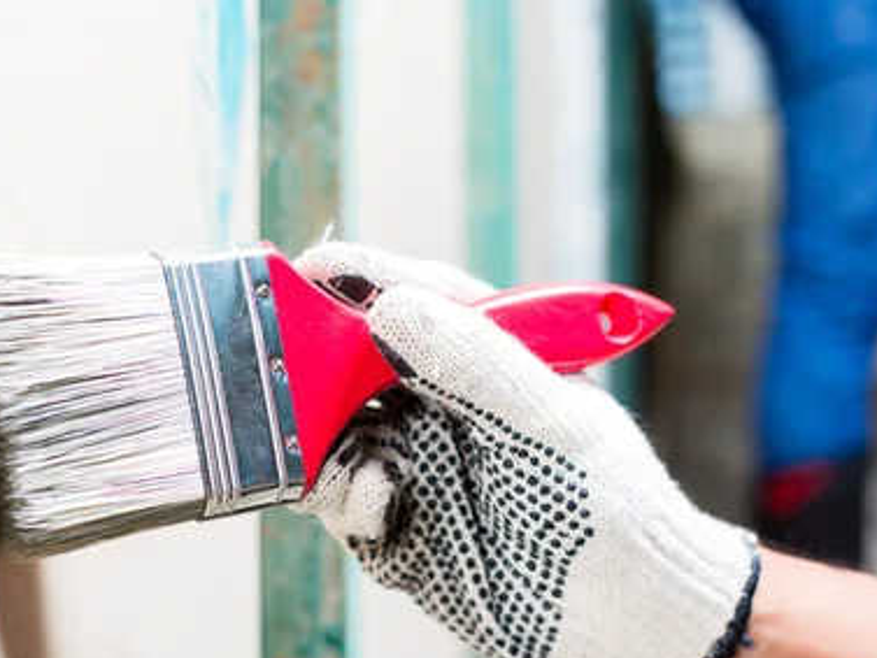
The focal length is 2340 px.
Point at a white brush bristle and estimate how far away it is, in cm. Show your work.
Location: (84, 401)
Endpoints: (66, 259), (103, 538)
Apparent span = sqrt((103 - 66)^2 + (538 - 259)^2) = 281 px
Real span ≈ 8.1 cm
Distance from the camera = focal length * real span / apparent span = 2340 * 8.1 / 281 = 67.5 cm
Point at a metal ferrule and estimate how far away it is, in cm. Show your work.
Location: (236, 380)
Endpoints: (212, 252), (259, 505)
Apparent span = sqrt((259 - 212)^2 + (505 - 252)^2) = 257 px
Real span ≈ 7.7 cm
Distance from the camera = focal length * real span / apparent span = 2340 * 7.7 / 257 = 70.1 cm
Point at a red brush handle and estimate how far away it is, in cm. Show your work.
Location: (366, 373)
Endpoints: (287, 363), (673, 312)
Apparent span = sqrt((673 - 287)^2 + (363 - 312)^2) = 389 px
Real span ≈ 12.1 cm
Distance from the camera = focal length * real span / apparent span = 2340 * 12.1 / 389 = 72.8 cm
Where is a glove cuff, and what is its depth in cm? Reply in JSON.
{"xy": [729, 638], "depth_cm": 79.9}
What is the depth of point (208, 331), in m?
0.69
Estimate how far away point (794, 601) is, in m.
0.82
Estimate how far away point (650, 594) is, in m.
0.77
